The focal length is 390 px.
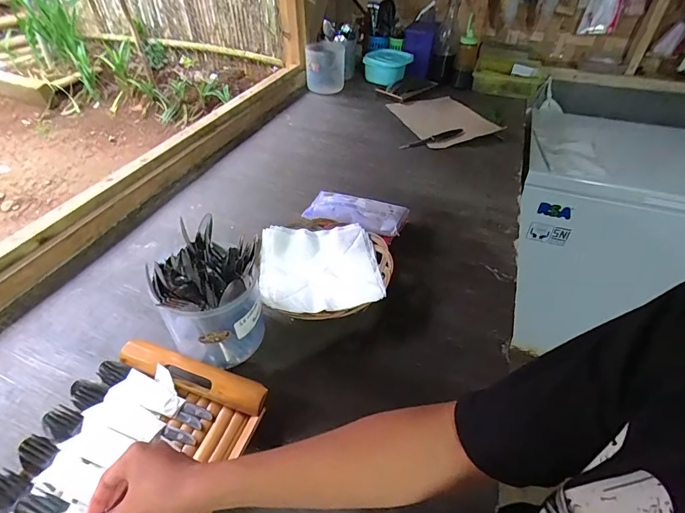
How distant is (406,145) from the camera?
1117mm

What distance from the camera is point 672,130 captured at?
137.7 cm

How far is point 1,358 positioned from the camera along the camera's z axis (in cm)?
58.1

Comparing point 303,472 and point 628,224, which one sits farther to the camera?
point 628,224

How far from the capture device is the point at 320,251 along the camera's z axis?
72.8cm

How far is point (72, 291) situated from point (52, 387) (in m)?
0.205

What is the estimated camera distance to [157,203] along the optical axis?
0.883 metres

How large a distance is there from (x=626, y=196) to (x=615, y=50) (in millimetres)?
602

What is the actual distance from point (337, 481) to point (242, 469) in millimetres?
90

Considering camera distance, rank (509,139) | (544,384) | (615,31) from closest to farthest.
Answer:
(544,384), (509,139), (615,31)

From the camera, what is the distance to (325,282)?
0.675 m

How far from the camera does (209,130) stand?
3.367 feet

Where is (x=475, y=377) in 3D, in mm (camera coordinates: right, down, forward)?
(195, 177, 568)

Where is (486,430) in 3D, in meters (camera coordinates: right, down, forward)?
(0.119, 0.144, 0.319)

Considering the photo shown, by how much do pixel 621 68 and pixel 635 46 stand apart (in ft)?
0.260

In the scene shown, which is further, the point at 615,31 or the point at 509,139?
the point at 615,31

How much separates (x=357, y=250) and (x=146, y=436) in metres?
0.432

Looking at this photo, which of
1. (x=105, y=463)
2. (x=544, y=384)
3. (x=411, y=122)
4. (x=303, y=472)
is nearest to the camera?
(x=544, y=384)

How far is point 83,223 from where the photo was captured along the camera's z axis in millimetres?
753

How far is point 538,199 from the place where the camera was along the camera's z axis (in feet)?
4.082

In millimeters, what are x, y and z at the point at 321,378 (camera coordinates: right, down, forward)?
(-30, 178, 565)

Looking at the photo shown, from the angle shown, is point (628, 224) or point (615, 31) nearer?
point (628, 224)

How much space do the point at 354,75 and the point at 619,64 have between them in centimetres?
95.2
